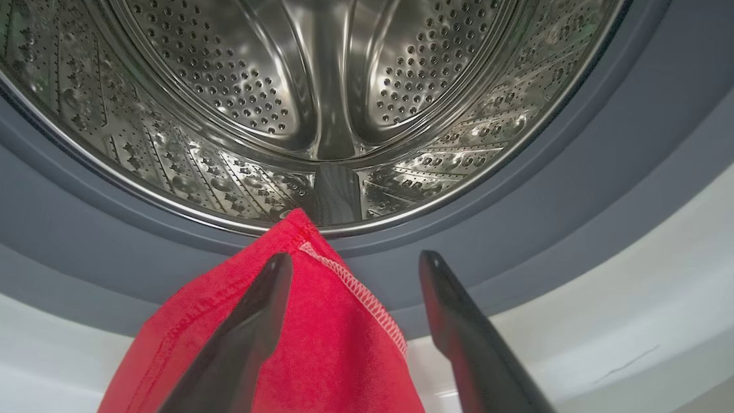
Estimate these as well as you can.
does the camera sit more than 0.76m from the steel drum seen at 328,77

No.

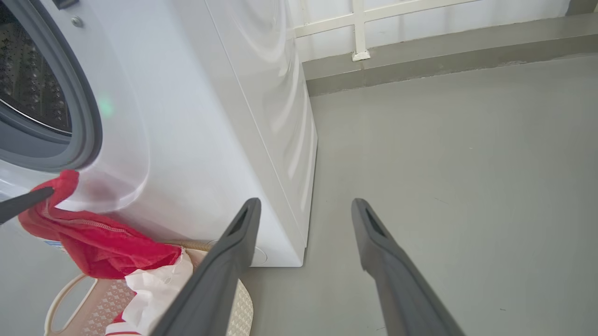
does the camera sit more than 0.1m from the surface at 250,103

Yes.

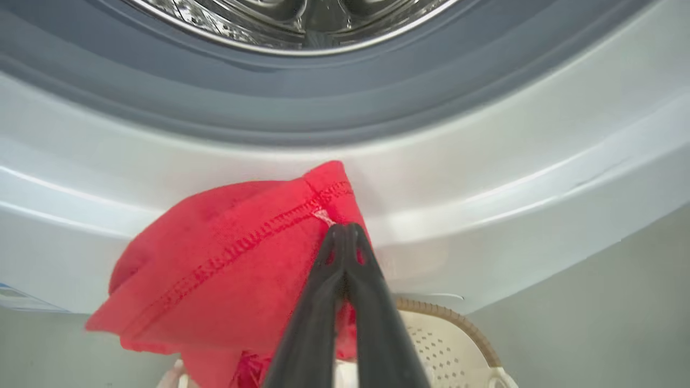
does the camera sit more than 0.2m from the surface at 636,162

No.

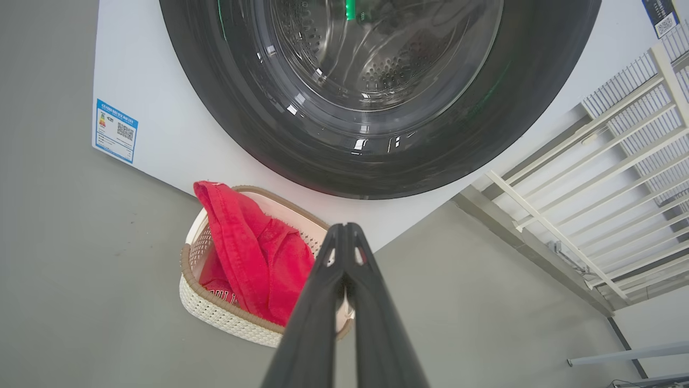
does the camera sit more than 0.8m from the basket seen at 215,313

No.

